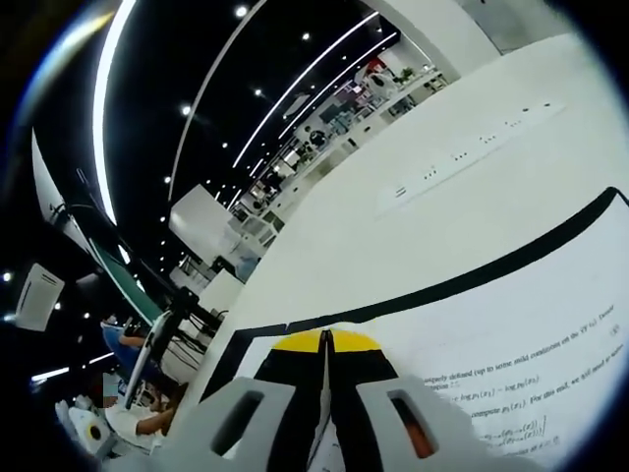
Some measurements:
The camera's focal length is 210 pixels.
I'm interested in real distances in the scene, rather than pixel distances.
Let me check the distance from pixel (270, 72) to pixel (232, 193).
My estimate is 3.25 meters.
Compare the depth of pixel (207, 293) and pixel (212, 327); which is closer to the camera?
Pixel (212, 327).
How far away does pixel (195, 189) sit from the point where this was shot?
About 4.18 meters.
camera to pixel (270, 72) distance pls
That's 3.07 meters.
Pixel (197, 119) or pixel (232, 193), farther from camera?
Pixel (232, 193), by depth.
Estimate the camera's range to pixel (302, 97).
I'd estimate 4.97 meters.
